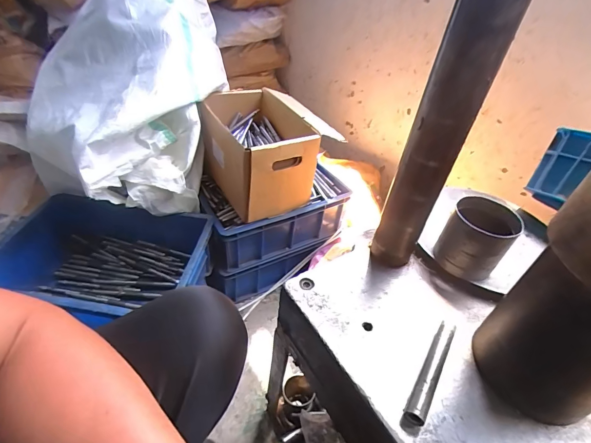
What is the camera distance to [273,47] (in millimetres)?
1365

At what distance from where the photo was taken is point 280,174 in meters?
0.736

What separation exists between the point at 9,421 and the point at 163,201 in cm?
48.8

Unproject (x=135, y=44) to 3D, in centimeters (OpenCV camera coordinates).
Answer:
(-33.6, -37.1, 69.7)

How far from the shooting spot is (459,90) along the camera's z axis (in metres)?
0.347

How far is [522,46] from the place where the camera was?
71.9 centimetres

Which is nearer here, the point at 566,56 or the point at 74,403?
the point at 74,403

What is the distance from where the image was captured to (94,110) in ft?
2.145

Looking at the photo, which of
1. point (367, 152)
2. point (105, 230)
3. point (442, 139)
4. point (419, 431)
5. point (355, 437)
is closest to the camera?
point (419, 431)

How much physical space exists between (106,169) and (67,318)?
1.210 ft

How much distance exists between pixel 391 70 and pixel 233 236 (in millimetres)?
762

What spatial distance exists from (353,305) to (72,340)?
1.054ft

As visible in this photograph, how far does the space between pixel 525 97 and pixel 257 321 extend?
87.2 centimetres

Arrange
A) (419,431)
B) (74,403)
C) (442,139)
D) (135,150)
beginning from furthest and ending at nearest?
(135,150), (442,139), (419,431), (74,403)

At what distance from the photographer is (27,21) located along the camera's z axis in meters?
1.290

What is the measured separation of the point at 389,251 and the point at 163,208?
485mm

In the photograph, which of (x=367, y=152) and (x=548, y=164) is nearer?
(x=548, y=164)

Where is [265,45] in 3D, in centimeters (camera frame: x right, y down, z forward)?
(-11.9, -70.9, 133.7)

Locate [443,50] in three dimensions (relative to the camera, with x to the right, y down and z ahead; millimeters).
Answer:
(154, -177, 346)

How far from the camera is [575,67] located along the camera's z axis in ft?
2.347

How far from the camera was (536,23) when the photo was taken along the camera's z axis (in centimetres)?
67.9

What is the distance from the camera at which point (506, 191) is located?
0.906 metres

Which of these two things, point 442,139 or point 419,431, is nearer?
point 419,431
